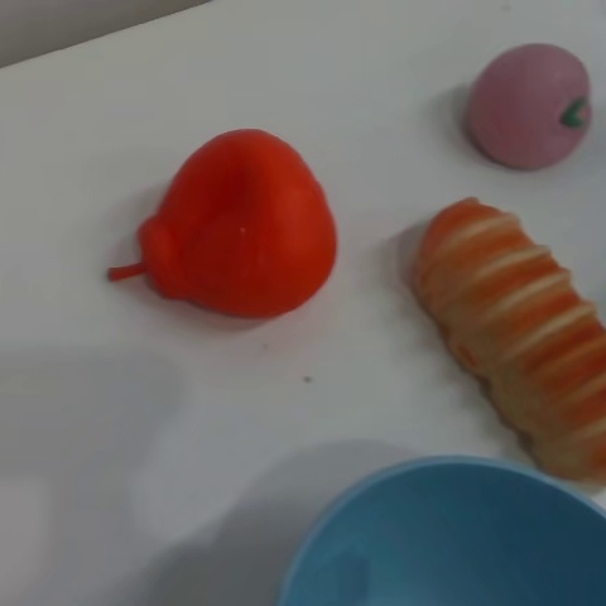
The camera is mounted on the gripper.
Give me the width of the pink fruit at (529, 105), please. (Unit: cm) 6.5 cm.
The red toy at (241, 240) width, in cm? 8.0 cm.
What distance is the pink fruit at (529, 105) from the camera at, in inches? 15.7 in.
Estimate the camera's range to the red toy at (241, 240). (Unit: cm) 31.5 cm.
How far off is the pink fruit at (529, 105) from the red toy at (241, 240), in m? 0.188 m.
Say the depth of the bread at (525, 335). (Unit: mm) 329 mm.
